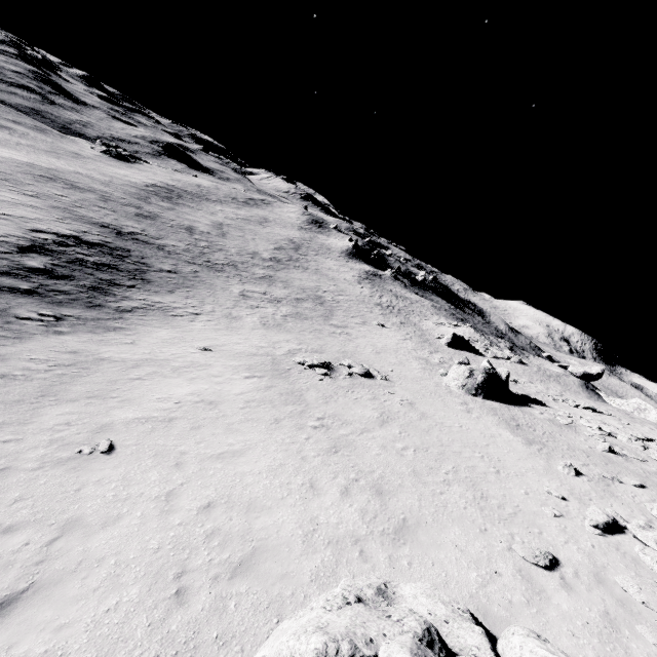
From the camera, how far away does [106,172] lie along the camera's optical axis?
70875 mm

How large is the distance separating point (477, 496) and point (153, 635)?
409 inches

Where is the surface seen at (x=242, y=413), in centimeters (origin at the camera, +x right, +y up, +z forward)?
(-378, -374, 1450)

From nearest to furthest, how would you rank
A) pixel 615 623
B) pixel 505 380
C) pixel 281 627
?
pixel 281 627 → pixel 615 623 → pixel 505 380

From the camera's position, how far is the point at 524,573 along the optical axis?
869 centimetres

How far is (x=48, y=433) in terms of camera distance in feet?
33.9

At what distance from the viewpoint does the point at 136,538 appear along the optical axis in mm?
7605

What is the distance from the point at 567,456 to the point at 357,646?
17299 mm

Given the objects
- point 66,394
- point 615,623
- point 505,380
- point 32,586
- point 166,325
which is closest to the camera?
point 32,586

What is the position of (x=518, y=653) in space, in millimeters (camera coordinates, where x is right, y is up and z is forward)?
(3168, -5405, 5465)

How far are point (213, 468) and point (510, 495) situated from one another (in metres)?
10.8

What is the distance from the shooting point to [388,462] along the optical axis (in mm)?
12812

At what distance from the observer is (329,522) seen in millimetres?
9180

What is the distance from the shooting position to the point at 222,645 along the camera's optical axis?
591cm

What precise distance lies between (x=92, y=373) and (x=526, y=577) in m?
17.3

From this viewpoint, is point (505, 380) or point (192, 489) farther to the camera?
point (505, 380)

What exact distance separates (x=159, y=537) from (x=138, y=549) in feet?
1.60

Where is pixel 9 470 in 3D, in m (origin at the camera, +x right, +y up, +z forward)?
(-8.40, -3.75, 8.66)

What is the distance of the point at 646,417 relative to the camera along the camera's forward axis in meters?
39.3

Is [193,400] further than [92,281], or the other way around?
[92,281]

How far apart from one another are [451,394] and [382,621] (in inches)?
819

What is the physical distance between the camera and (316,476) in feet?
36.4

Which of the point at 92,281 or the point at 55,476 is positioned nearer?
the point at 55,476
